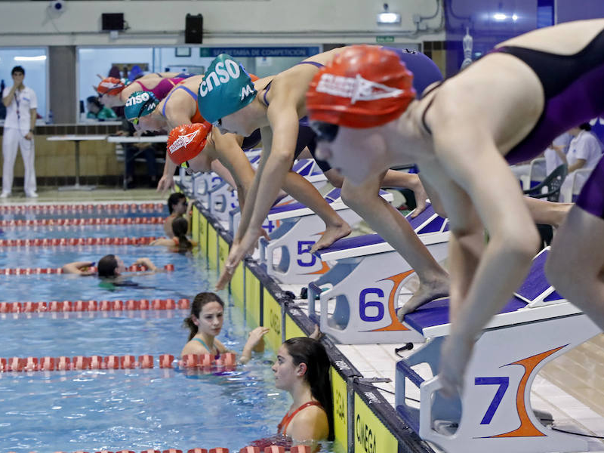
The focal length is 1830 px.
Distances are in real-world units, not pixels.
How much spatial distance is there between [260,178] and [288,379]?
49.8 inches

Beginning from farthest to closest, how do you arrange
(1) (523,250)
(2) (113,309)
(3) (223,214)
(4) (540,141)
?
(3) (223,214) > (2) (113,309) > (4) (540,141) > (1) (523,250)

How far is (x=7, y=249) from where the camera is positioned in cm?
1934

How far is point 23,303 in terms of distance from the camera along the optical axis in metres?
13.7

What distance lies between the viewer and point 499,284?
10.8 ft

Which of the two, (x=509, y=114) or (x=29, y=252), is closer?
(x=509, y=114)

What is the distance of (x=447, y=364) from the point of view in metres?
3.54

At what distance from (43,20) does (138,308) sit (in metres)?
18.6

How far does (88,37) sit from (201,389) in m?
22.7

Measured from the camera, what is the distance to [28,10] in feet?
103

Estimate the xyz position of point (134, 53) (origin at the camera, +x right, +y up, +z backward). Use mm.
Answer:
(-3014, 3109, -33042)

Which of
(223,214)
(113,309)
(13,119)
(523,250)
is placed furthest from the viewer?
(13,119)

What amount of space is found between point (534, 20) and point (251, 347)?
473 inches

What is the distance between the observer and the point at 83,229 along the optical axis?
22.1 metres

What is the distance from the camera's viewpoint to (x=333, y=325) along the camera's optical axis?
9.05 meters

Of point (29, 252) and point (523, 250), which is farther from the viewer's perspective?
point (29, 252)

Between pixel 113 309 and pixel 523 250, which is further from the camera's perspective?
pixel 113 309

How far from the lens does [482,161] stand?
3.24 meters

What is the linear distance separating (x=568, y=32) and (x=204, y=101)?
3.49 m

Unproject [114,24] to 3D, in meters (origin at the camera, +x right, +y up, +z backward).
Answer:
(-3.24, 3.48, -31.62)

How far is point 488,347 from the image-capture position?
229 inches

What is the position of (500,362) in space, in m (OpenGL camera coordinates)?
(0.64, -0.44, -5.87)

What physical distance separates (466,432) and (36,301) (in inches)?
352
